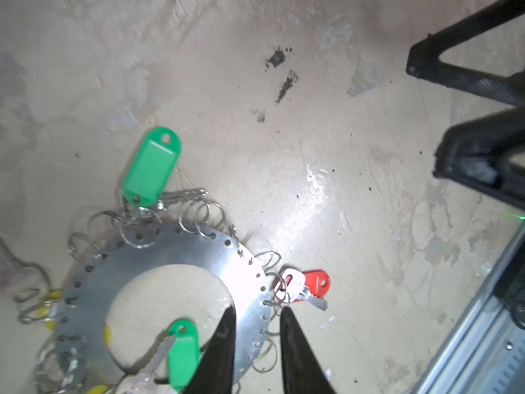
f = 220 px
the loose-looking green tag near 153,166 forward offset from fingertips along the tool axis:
7 cm
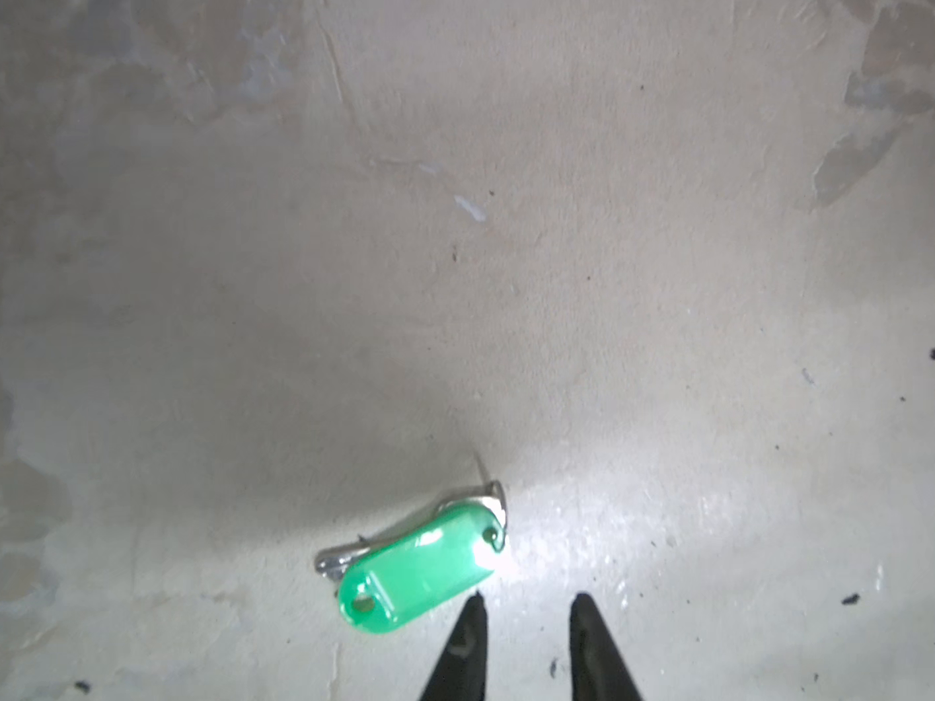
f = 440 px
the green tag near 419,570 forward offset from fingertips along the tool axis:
3 cm
